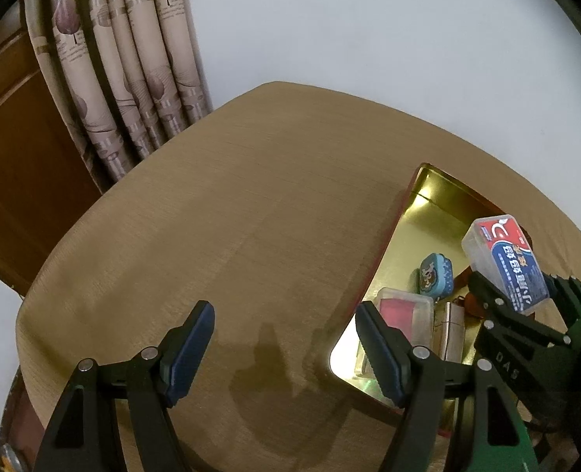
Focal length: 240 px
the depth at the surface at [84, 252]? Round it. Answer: 23 cm.
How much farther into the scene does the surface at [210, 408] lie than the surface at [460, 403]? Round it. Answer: 9 cm.
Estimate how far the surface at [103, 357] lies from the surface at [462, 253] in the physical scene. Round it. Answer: 40 cm.
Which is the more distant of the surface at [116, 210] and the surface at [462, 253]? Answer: The surface at [116, 210].
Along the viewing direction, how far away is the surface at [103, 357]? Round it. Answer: 16 cm.
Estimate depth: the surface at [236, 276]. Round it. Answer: 22 cm.
